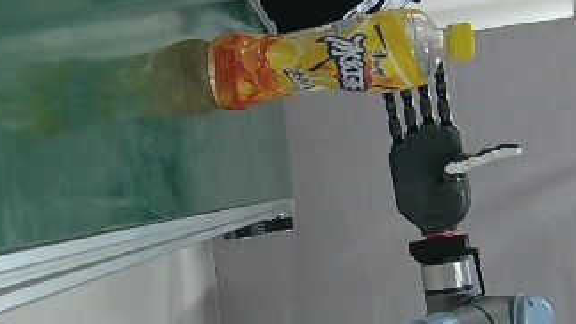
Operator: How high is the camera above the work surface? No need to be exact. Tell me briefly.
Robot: The camera is at 12 centimetres.
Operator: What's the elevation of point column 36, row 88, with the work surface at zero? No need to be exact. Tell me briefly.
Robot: It's 0 centimetres up.
